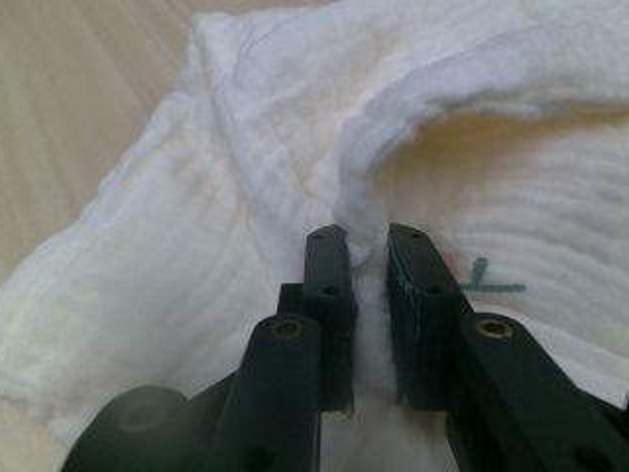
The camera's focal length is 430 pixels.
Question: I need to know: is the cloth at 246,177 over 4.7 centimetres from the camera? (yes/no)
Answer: yes

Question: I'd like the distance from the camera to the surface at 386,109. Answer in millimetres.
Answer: 100 millimetres

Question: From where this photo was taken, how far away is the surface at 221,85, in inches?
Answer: 4.9 inches

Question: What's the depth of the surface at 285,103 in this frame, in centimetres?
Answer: 11.4 centimetres

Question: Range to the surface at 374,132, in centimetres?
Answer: 9.8 centimetres

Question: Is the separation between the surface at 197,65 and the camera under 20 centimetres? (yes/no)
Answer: yes

